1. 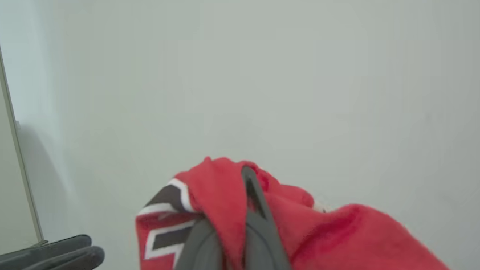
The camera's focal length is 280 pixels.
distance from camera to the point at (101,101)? approx. 85.0 centimeters
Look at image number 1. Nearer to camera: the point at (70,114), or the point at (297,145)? the point at (297,145)
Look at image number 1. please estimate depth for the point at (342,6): approx. 57.1 centimeters
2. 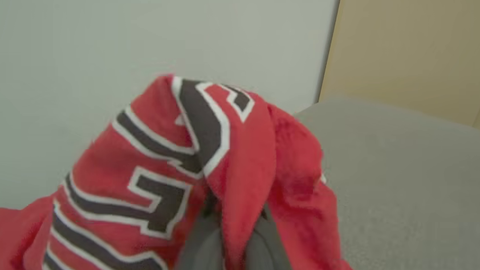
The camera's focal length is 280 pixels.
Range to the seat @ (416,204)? approx. 27.2 centimeters
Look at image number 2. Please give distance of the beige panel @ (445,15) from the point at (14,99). approx. 100.5 centimeters
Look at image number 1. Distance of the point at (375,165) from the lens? approx. 57.8 centimeters
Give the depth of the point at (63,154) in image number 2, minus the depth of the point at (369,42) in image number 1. -10.7 centimeters
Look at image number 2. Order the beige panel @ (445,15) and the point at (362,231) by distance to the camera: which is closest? the point at (362,231)
